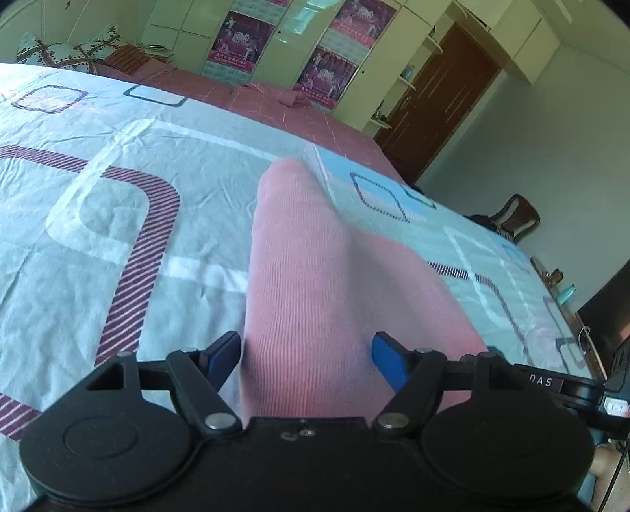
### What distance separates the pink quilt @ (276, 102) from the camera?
4.7 ft

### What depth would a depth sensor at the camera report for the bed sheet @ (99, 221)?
0.6 ft

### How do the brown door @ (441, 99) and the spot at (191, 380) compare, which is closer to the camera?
the spot at (191, 380)

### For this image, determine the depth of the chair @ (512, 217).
6.8 ft

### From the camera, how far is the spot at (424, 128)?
9.4 ft

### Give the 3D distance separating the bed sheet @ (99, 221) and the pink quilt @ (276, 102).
4.9 ft

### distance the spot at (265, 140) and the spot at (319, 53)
6.7 ft

